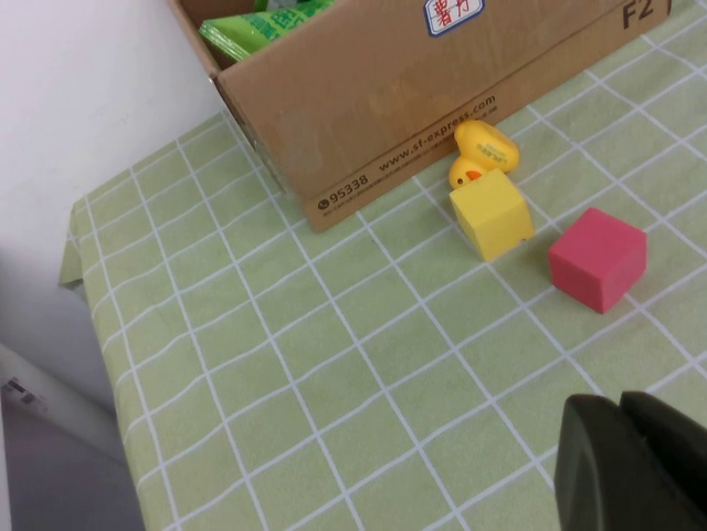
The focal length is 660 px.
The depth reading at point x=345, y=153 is 45.1 cm.
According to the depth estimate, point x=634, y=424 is 9.7 cm from the camera.
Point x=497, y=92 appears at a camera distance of 47.7 cm.
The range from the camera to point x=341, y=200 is 48.6 cm.
